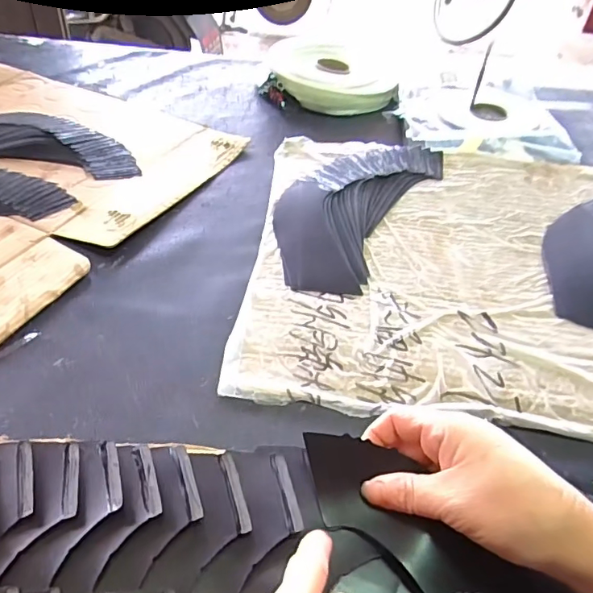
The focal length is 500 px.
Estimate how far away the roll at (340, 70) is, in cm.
70.3
